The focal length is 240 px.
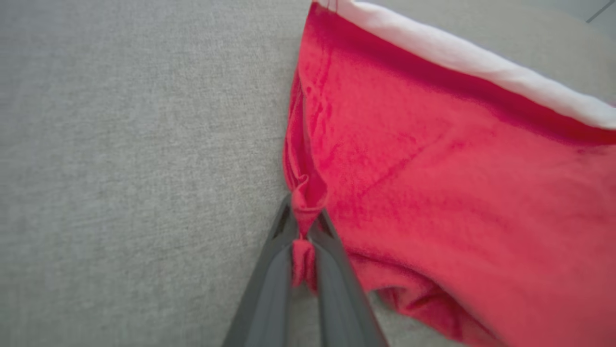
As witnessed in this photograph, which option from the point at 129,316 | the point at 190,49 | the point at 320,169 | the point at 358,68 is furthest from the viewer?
the point at 358,68

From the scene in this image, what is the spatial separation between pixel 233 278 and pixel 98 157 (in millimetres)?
78

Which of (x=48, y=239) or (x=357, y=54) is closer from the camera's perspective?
(x=48, y=239)

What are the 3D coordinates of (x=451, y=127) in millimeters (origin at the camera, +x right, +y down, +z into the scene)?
(89, -35, 144)

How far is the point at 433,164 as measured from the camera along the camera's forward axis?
0.13 metres

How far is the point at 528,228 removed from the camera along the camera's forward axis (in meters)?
0.12

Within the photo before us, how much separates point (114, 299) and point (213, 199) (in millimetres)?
48

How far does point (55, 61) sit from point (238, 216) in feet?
0.43

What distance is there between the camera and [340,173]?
0.11m

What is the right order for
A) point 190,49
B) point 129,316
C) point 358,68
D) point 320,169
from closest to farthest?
1. point 129,316
2. point 320,169
3. point 190,49
4. point 358,68

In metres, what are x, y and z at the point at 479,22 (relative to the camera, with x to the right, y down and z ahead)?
(0.180, -0.170, 0.237)

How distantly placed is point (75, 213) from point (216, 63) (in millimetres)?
100

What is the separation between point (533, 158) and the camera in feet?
0.48

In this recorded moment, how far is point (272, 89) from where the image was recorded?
0.430 feet

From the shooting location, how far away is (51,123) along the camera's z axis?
99 millimetres

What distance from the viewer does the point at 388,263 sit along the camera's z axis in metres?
0.10

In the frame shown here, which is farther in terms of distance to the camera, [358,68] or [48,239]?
[358,68]

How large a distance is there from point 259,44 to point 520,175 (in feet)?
0.59

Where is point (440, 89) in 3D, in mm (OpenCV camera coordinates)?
(92, -67, 162)

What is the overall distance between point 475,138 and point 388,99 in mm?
60

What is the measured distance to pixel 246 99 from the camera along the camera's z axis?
125mm

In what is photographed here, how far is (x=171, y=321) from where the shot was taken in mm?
80

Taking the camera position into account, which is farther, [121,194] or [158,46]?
[158,46]
